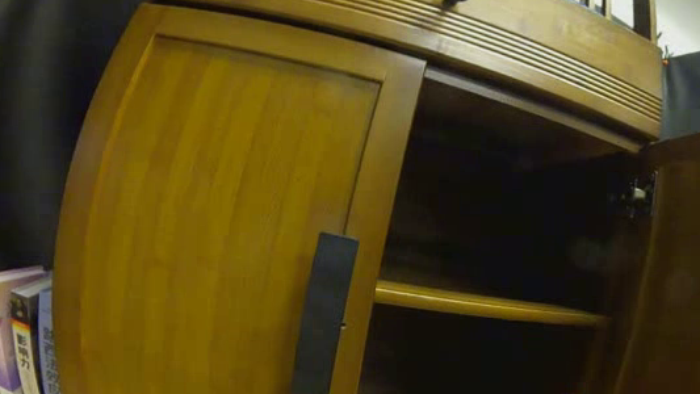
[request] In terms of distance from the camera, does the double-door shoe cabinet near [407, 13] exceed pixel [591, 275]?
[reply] No
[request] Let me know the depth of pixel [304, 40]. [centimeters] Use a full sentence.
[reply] The distance from the camera to pixel [304, 40] is 33.8 centimetres.
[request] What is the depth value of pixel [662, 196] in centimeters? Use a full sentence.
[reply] The depth of pixel [662, 196] is 33.2 centimetres.
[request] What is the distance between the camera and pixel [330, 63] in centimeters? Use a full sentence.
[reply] The picture puts pixel [330, 63] at a depth of 34.1 centimetres.
